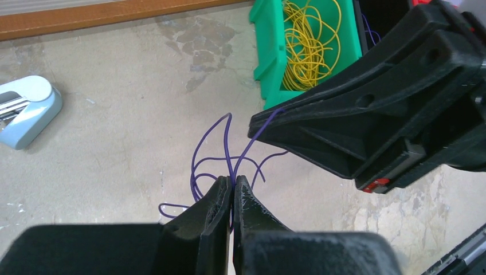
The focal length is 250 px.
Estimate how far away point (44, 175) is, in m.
0.24
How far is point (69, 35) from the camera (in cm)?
27.3
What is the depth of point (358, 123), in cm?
15.2
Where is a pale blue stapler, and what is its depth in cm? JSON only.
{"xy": [31, 100], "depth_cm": 22.7}
